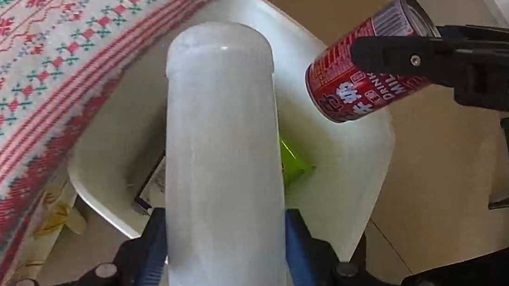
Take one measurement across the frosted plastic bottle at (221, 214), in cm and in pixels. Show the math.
Real size ≈ 4.5 cm
Edges: (165, 217), (284, 212)
Size in the image = √((284 − 165)² + (217 − 212)²) = 119 px
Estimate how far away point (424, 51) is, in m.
0.092
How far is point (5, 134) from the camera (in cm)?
11.3
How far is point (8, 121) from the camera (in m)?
0.114
